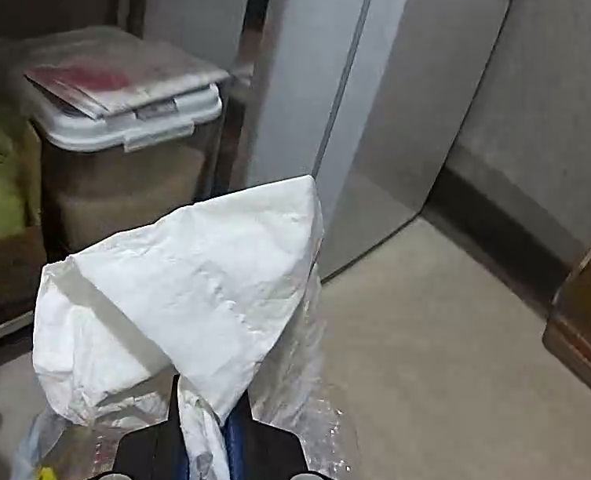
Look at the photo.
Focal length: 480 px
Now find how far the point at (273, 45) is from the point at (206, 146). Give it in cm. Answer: 18.8 cm
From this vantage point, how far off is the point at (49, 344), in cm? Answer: 11.0 cm
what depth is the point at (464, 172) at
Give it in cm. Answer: 115.7 cm
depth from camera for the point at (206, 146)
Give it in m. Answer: 0.729 m
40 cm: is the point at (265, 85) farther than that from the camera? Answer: Yes
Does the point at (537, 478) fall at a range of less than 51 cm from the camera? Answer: No
